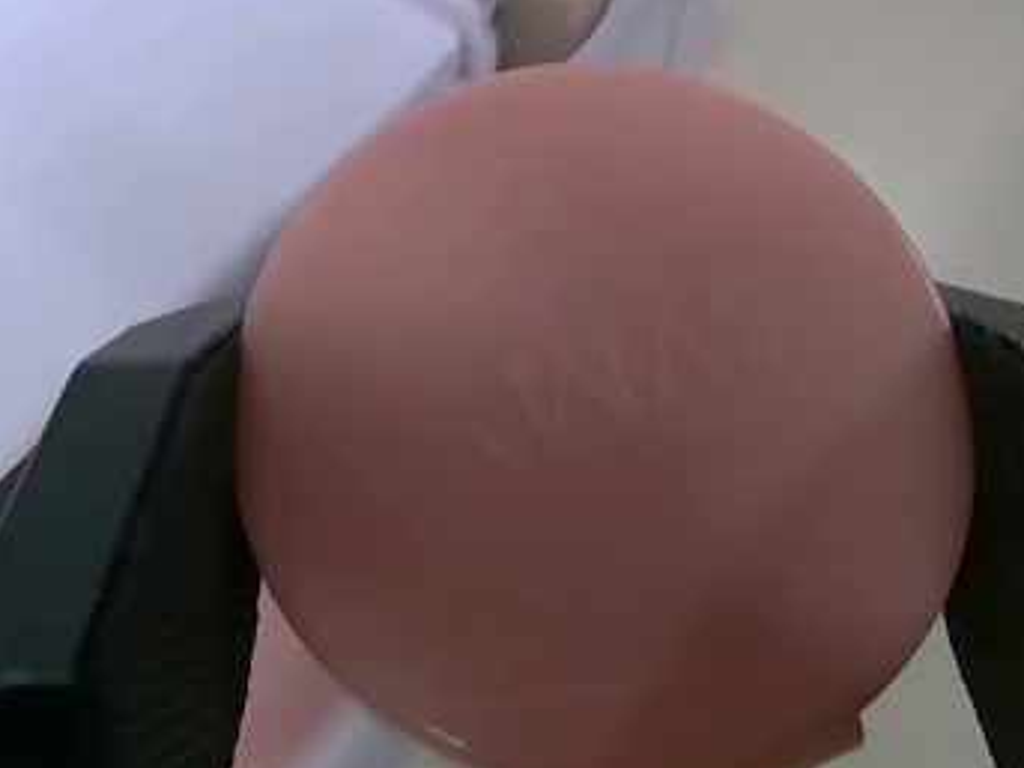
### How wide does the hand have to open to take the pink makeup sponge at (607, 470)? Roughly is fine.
About 52 mm.

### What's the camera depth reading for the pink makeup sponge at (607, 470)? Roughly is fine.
About 77 mm.

